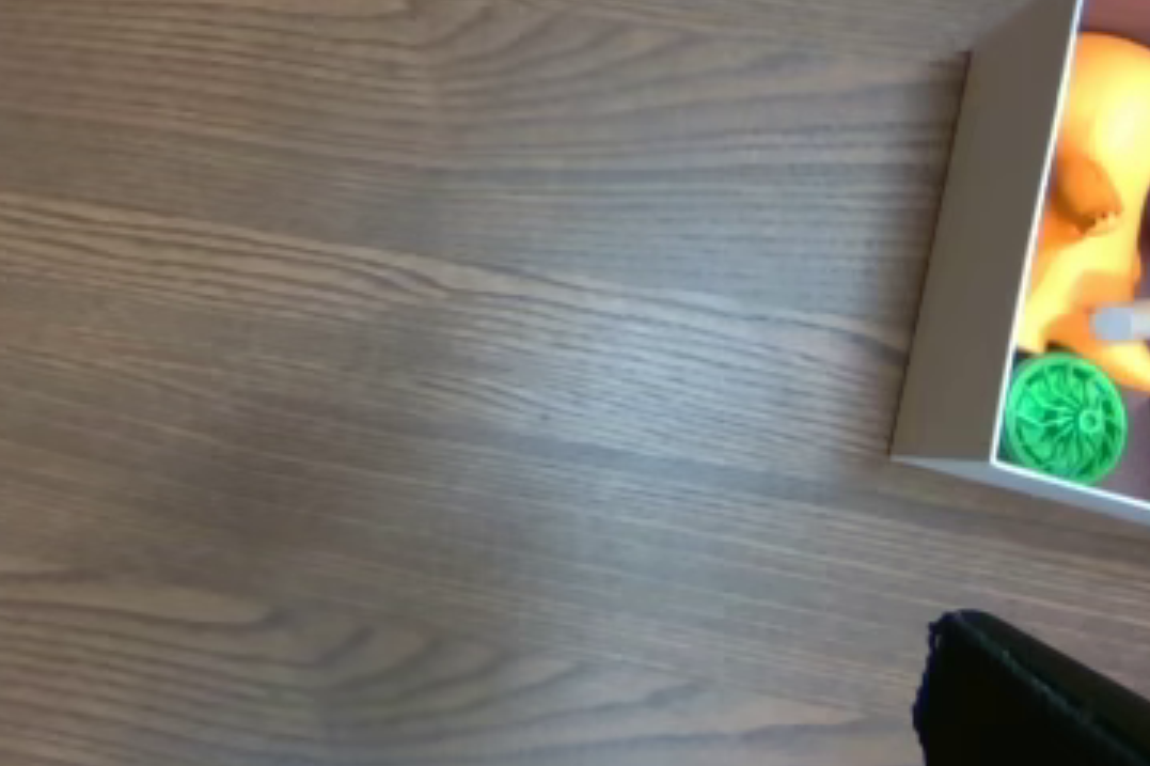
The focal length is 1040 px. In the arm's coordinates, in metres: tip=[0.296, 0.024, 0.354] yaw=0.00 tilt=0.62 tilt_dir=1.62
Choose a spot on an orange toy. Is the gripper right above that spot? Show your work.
Orange toy: pixel (1125, 94)
Going straight down, the gripper lands at: (449, 493)
Offset right in the picture ≈ 0.262 m
Offset up in the picture ≈ 0.157 m
Picture right, in the arm's axes = (cos(yaw), sin(yaw)) = (cos(0.00), sin(0.00)) = (1.000, 0.000)
Picture up, in the arm's axes = (-sin(yaw), cos(yaw)) = (0.000, 1.000)
Move = offset right × picture right + offset up × picture up = 0.262 × (1.000, 0.000) + 0.157 × (0.000, 1.000) = (0.262, 0.157) m
New position = tip + move = (0.296, 0.024) + (0.262, 0.157) = (0.558, 0.181) m
Distance to move = √(0.262² + 0.157²) = 0.305 m
Lined up (within 0.02 m)? 0.305 ≥ 0.02, so no
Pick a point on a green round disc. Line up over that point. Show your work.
Green round disc: pixel (1068, 415)
Going straight down, the gripper lands at: (449, 493)
Offset right in the picture ≈ 0.237 m
Offset up in the picture ≈ 0.034 m
Picture right, in the arm's axes = (cos(yaw), sin(yaw)) = (cos(0.00), sin(0.00)) = (1.000, 0.000)
Picture up, in the arm's axes = (-sin(yaw), cos(yaw)) = (0.000, 1.000)
Move = offset right × picture right + offset up × picture up = 0.237 × (1.000, 0.000) + 0.034 × (0.000, 1.000) = (0.237, 0.034) m
New position = tip + move = (0.296, 0.024) + (0.237, 0.034) = (0.533, 0.058) m
Distance to move = √(0.237² + 0.034²) = 0.239 m
Already lined up (within 0.02 m)? 0.239 ≥ 0.02, so no
